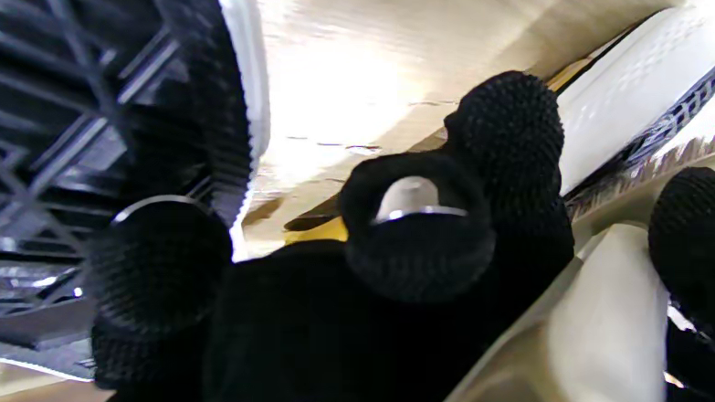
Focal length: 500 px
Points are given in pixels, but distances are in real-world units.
> Based on this photo, what's the distance between the point at (211, 78) and the point at (673, 293)?
78 mm
> Estimate depth: the point at (389, 142).
225 mm
> Please give distance of the point at (673, 216) from the point at (418, 8).
97 mm
> Along the viewing direction, how far away is the point at (65, 247)?
99 mm
> For the point at (418, 8) and the point at (489, 133), which is farther from the camera?
the point at (418, 8)
> What's the distance between the point at (489, 133) and the point at (65, 247)?
80 mm
> camera to the point at (673, 216) distance pls
76 mm
> How much distance separates the camera from the point at (673, 293)?
76 mm
